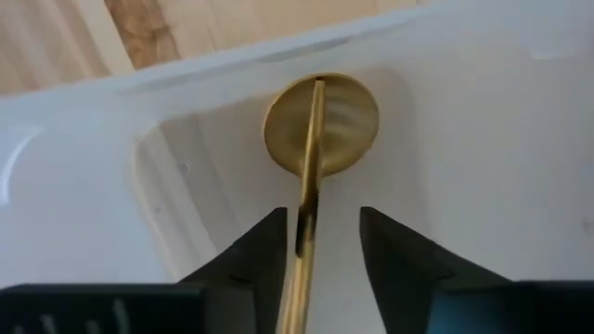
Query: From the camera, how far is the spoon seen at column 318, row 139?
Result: It's roughly 11.3 cm from the lens.
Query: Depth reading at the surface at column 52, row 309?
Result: Approximately 3.5 cm.
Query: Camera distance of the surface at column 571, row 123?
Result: Roughly 14.6 cm from the viewpoint.
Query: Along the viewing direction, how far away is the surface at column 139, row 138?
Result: The camera is 10.8 cm from the surface at column 139, row 138.
